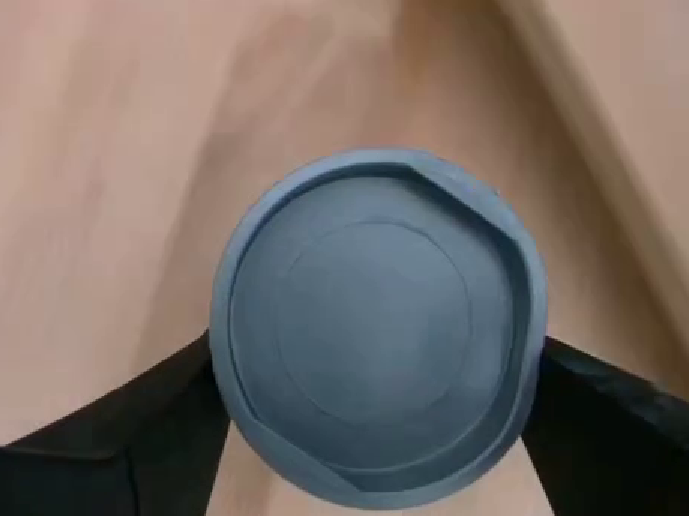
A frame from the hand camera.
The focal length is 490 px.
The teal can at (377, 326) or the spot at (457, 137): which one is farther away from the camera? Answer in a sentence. The spot at (457, 137) is further away.
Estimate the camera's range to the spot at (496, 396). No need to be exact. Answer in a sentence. The depth is 4 inches.
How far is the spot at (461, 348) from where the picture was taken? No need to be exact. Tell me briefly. Estimated at 4 inches.
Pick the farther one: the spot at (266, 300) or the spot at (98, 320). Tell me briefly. Probably the spot at (98, 320).
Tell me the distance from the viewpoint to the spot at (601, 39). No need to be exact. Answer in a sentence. It's about 5 inches away.
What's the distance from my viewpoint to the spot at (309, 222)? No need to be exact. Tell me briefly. Somewhere near 4 inches.
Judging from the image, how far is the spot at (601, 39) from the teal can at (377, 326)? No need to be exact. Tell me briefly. Straight line: 4 inches.
